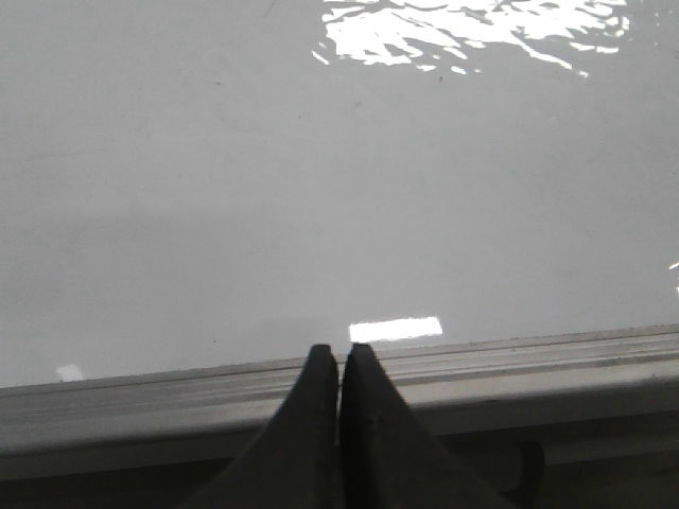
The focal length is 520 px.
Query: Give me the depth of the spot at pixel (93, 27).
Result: 0.185 m.
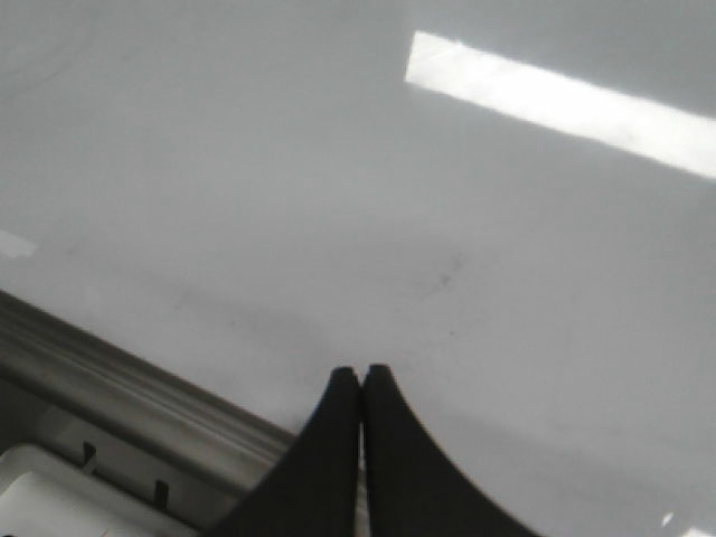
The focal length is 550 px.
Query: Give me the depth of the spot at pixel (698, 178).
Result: 0.160 m.
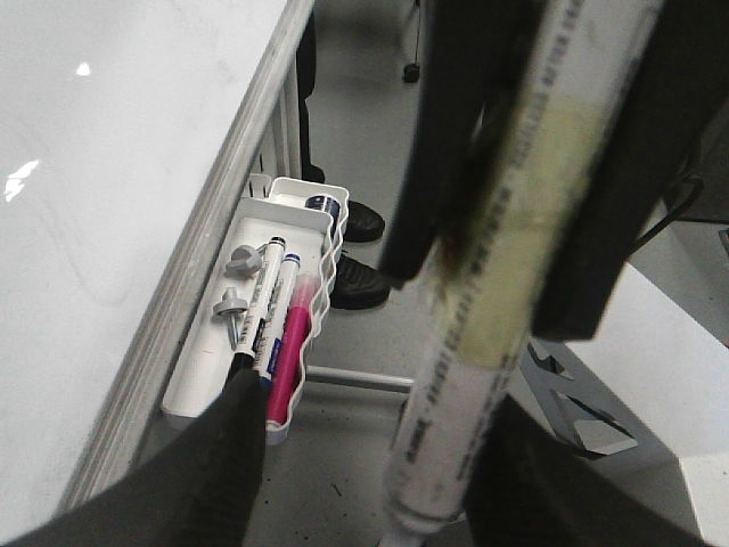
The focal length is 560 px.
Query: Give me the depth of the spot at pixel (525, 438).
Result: 0.086 m.
